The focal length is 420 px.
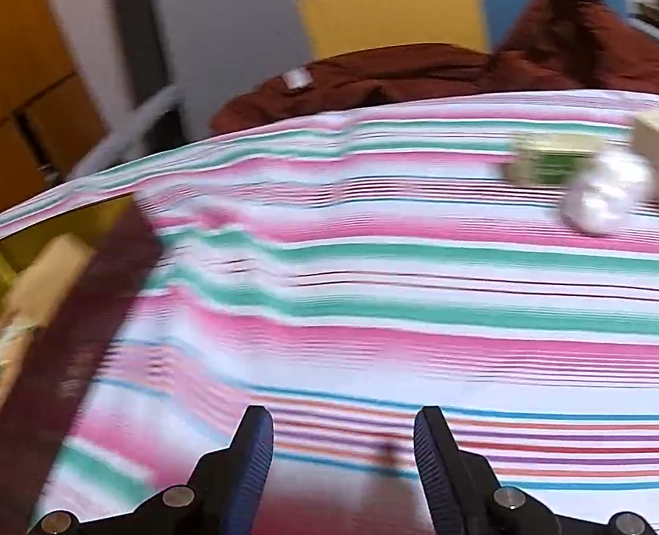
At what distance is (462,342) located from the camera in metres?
0.179

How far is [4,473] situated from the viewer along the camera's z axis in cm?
14.3

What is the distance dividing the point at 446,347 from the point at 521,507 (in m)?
0.113

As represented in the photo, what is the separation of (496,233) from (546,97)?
0.238 meters

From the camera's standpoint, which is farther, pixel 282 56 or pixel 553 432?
pixel 282 56

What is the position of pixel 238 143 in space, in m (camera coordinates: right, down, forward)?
(-0.096, -0.131, 0.423)

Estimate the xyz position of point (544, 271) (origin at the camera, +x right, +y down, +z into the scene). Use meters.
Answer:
(0.111, 0.000, 0.199)

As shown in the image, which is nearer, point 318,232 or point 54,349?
point 54,349

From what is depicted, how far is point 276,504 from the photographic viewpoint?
0.143 m

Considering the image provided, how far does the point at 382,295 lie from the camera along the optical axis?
0.696 ft

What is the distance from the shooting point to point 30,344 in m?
0.176

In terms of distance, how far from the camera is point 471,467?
0.276 ft

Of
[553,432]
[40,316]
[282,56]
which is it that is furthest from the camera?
[282,56]

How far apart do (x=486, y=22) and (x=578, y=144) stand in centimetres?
69.6

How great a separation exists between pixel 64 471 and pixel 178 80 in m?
0.996

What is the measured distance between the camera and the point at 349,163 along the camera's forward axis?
33.1 cm

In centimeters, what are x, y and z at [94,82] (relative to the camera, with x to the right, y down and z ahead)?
(-83.4, -67.8, 123.2)

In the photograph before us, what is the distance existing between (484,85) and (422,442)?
747mm

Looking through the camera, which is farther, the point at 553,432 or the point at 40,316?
the point at 40,316

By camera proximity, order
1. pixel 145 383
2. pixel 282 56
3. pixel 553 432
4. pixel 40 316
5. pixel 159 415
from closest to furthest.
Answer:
pixel 553 432
pixel 159 415
pixel 145 383
pixel 40 316
pixel 282 56

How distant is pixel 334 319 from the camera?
0.208 m

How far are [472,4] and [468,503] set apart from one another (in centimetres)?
93.4

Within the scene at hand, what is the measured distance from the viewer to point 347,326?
0.203m
